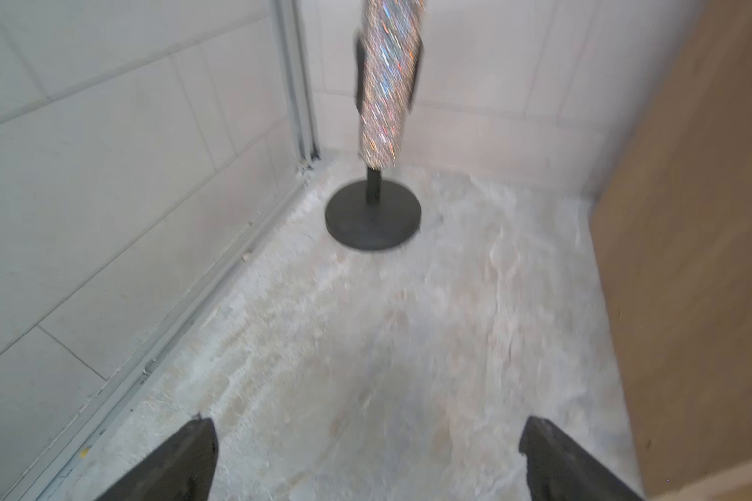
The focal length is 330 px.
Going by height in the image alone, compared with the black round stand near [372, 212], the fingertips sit lower.
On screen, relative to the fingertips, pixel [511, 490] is lower.
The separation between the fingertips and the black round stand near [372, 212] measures 28.7 cm.
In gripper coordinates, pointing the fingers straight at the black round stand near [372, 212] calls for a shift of 0.2 cm left and 5.7 cm down.
